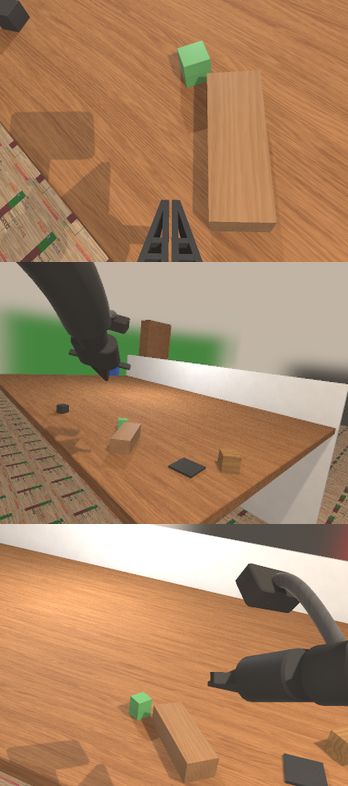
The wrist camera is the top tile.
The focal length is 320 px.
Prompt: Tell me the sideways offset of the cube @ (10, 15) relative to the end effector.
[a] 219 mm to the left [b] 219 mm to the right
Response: [a]

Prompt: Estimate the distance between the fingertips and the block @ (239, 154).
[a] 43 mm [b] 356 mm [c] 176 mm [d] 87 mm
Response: [c]

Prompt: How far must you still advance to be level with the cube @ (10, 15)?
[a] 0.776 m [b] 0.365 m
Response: [b]

